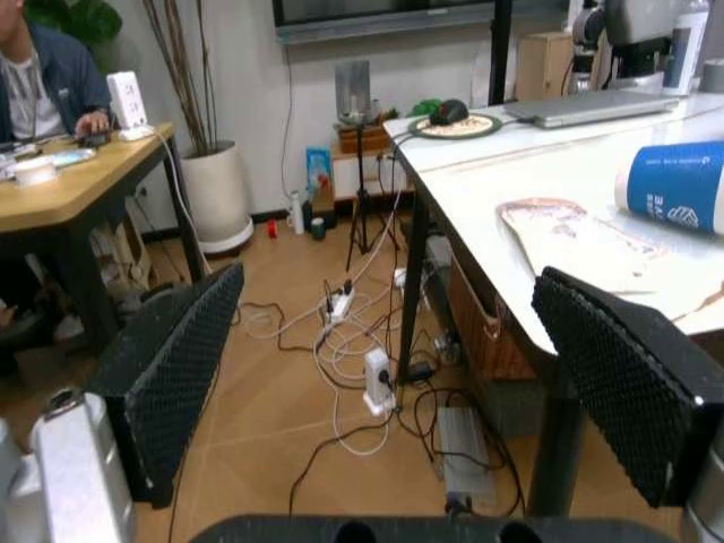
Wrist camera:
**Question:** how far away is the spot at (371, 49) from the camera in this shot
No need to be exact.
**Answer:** 2.42 m from the camera.

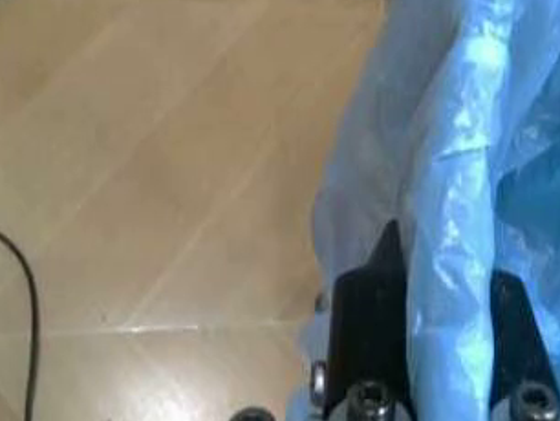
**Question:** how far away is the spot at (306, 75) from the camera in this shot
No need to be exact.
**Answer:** 0.95 m from the camera.

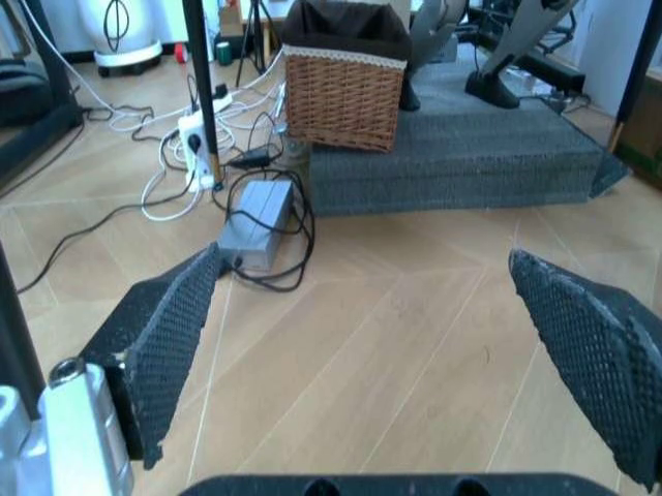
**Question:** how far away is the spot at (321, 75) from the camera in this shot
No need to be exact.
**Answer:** 0.82 m from the camera.

